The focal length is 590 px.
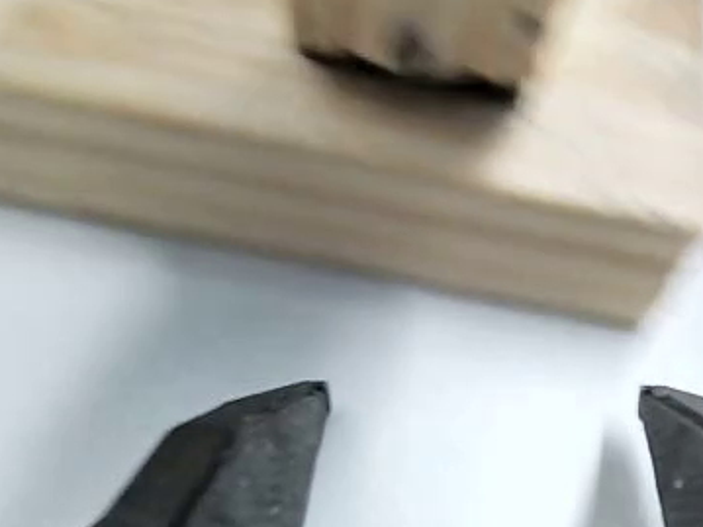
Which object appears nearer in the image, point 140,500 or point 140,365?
point 140,500

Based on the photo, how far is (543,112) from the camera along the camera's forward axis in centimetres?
10.6

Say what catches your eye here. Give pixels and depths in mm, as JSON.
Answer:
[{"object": "seat board", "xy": [414, 204], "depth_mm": 105}]

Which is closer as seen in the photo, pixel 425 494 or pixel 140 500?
pixel 140 500

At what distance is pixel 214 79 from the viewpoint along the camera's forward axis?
4.39 inches

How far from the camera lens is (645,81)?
0.111m

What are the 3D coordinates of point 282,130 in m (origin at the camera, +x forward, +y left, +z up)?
(0.104, 0.010, 0.021)

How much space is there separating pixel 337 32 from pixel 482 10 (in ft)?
0.080

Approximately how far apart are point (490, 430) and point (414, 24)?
0.067 metres

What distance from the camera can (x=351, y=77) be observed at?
4.35 inches

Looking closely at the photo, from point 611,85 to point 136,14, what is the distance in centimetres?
8.7

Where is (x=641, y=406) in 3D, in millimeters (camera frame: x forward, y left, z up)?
(79, -42, -21)

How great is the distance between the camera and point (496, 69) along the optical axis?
0.099 meters

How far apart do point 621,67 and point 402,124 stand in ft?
0.153

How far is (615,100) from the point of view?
108mm

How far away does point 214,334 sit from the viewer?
116mm

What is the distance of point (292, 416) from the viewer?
0.083m

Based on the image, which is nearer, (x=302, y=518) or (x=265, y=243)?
(x=302, y=518)
